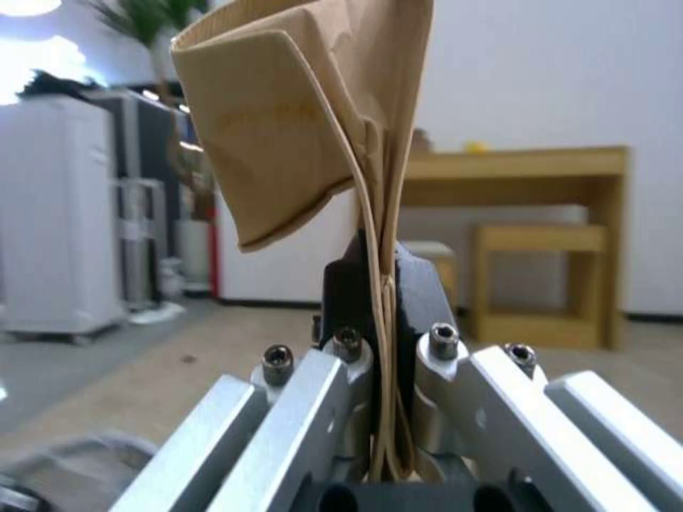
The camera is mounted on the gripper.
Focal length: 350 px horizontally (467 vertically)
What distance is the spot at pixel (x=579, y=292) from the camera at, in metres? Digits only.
1.83
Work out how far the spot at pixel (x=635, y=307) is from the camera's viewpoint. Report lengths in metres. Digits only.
2.06
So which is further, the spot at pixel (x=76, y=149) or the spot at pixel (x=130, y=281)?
spot at pixel (x=130, y=281)
